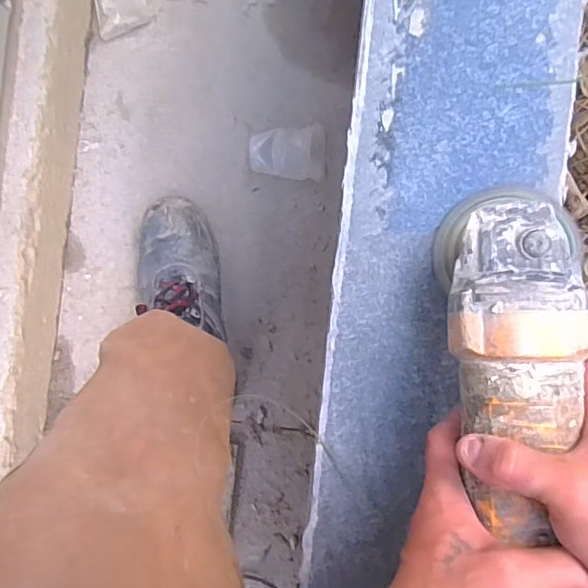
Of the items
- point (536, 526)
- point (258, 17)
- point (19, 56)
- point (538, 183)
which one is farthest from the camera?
point (258, 17)

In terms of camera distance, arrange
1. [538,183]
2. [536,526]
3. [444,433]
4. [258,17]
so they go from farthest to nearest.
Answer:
[258,17] → [538,183] → [444,433] → [536,526]

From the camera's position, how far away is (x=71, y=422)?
36.8 cm

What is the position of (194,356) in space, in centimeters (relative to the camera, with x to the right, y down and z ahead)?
(-9.3, 5.9, 50.6)

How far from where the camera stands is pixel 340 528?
1.279 ft

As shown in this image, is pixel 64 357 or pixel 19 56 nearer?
pixel 19 56

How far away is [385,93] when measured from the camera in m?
0.381

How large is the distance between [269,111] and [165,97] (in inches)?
6.07

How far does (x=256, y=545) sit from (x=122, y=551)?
1.722 feet

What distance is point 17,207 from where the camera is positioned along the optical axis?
0.681 meters

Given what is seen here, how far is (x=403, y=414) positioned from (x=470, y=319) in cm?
12.1

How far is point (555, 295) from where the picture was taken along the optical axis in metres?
0.277

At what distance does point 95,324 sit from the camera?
0.777 metres

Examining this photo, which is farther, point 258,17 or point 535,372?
point 258,17

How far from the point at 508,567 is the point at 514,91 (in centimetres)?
30.0

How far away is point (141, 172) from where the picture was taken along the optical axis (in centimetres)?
76.8

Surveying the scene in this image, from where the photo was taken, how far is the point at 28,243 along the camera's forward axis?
0.693m

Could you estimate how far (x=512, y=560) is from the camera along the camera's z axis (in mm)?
259

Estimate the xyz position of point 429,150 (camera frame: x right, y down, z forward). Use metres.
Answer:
(0.096, -0.102, 0.381)

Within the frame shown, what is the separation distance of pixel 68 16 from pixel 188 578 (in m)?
0.712

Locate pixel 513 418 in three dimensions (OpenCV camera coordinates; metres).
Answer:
(0.113, 0.064, 0.283)

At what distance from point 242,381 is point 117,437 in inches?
16.31
